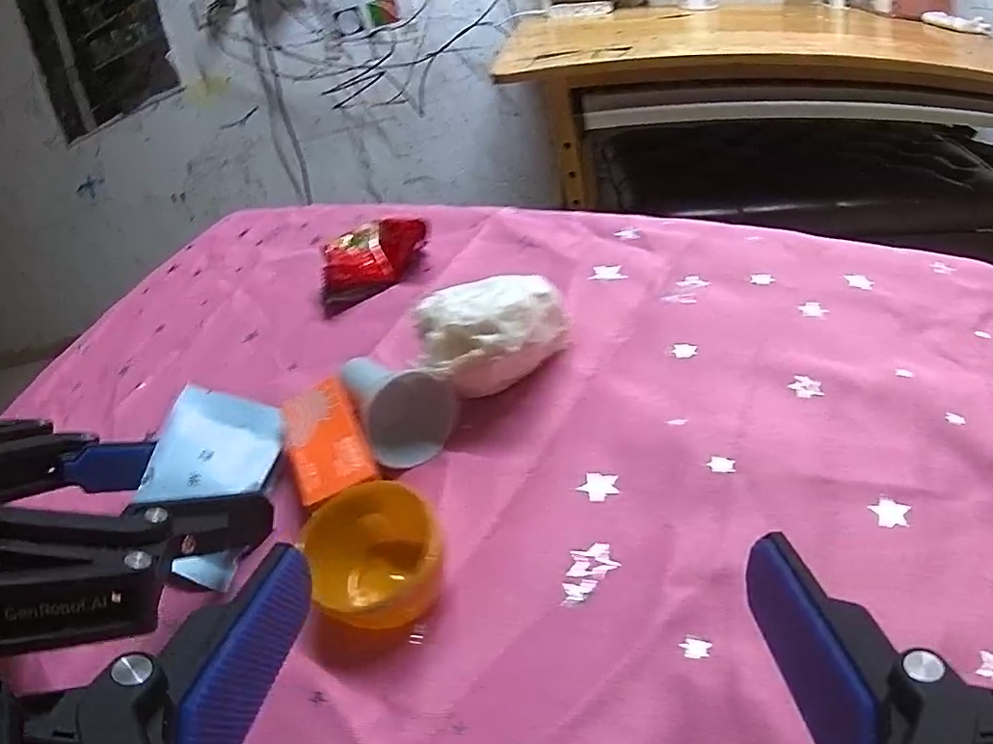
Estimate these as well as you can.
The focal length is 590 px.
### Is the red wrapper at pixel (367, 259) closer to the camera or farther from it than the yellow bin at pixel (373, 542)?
farther

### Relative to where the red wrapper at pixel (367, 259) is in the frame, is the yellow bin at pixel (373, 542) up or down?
down

